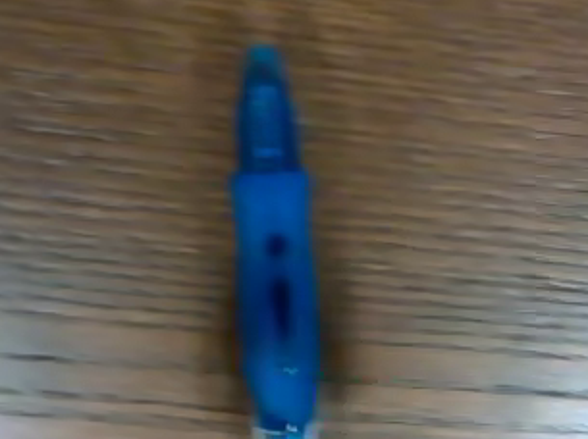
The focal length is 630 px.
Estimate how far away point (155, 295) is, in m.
0.104
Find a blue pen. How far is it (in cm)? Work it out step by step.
Location: (278, 299)
Endpoints: (242, 341), (319, 338)
Size in pixels = sqrt((319 - 242)^2 + (341 - 338)^2) = 77 px
True size ≈ 1.2 cm
Depth = focal length * true size / size in pixels = 630 * 1.2 / 77 = 9.8 cm
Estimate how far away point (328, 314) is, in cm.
10.5
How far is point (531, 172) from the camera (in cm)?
9.7
